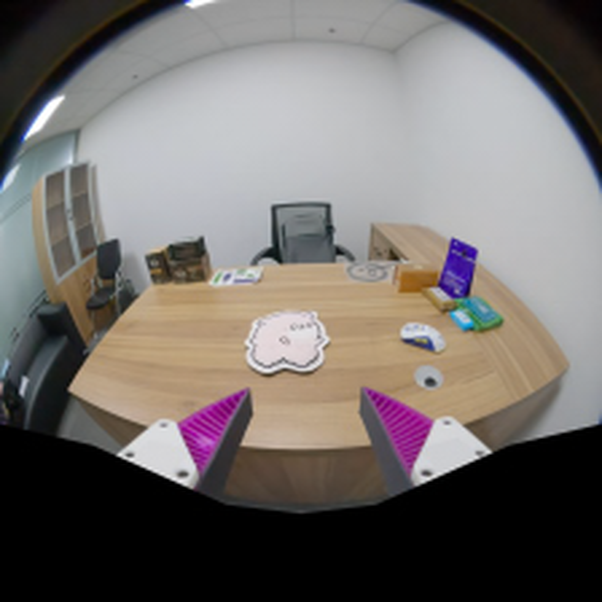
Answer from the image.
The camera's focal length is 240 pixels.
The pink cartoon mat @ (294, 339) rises 1.6 centimetres from the work surface.
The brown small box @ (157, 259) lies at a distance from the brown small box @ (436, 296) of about 103.7 centimetres.
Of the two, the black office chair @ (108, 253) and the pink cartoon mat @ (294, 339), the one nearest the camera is the pink cartoon mat.
